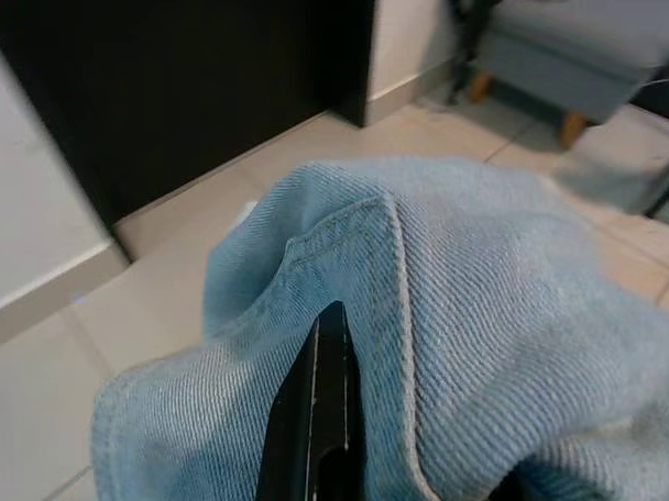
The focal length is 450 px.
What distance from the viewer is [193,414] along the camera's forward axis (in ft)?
0.325

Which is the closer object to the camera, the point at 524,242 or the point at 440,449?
the point at 440,449

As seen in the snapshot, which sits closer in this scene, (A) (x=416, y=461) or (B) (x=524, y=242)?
(A) (x=416, y=461)

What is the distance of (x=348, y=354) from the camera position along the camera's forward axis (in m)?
0.083

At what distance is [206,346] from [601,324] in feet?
0.312

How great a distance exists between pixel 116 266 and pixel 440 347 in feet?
3.333

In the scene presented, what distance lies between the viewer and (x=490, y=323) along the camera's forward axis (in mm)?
73

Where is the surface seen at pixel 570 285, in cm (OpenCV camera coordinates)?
(4.6, 0.7, 8.5)

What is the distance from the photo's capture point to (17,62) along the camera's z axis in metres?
0.641

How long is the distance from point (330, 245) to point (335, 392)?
0.041 m

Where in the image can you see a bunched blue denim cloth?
[460,321]

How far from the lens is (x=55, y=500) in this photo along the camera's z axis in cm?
72.1

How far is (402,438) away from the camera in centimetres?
6.2

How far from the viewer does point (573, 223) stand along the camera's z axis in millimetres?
112

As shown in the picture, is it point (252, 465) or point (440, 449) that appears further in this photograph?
point (252, 465)

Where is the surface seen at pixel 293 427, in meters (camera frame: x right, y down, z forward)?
(-0.007, 0.028, 0.071)

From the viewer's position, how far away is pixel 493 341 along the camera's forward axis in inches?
2.79
